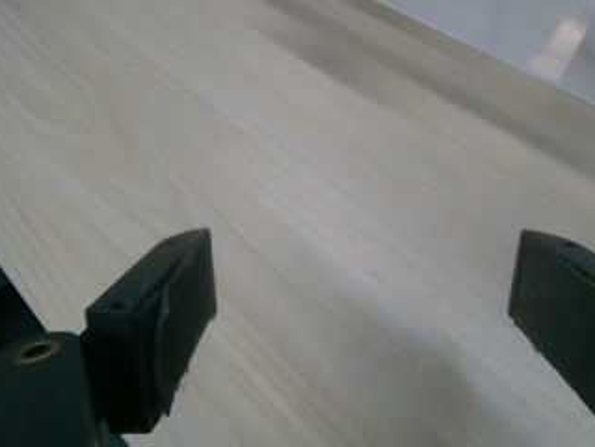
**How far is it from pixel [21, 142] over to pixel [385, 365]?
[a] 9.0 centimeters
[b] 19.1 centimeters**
b

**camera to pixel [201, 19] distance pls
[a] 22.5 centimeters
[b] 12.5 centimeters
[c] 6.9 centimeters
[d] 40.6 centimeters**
a

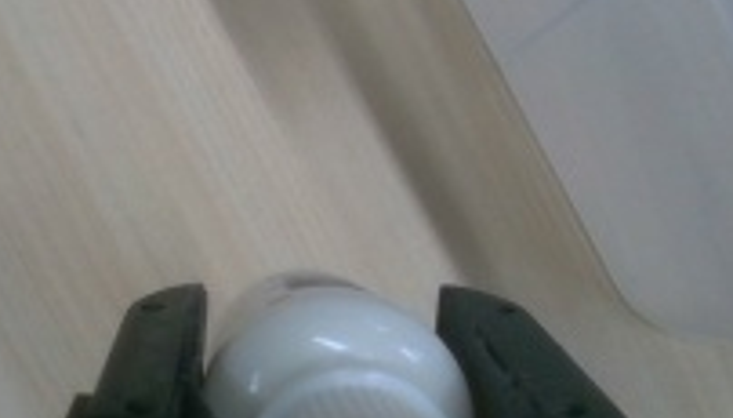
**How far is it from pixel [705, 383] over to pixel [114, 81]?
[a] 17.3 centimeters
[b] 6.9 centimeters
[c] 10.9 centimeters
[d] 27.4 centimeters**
a

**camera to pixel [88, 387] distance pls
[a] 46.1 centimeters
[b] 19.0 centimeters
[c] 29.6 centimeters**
b

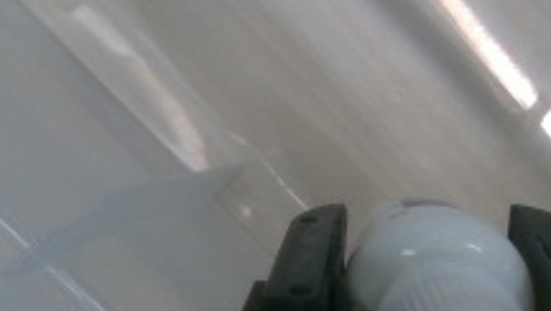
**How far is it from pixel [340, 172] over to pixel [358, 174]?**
0.6 centimeters

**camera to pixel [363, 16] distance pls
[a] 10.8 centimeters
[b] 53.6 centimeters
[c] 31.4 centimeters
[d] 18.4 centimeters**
d

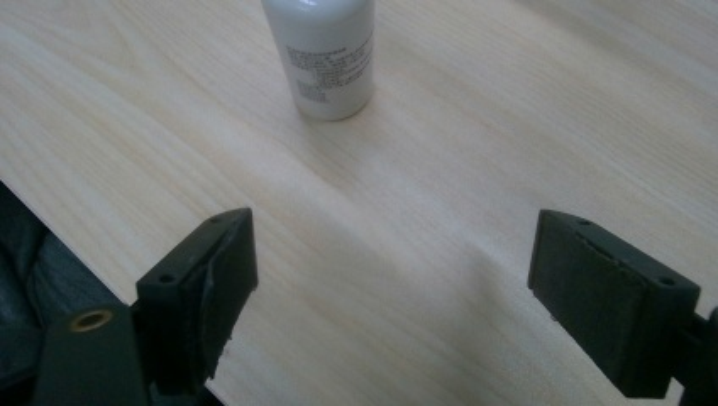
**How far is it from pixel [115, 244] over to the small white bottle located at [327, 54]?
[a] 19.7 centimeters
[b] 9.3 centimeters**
b

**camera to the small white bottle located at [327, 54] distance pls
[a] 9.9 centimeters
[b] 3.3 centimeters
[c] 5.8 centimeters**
a

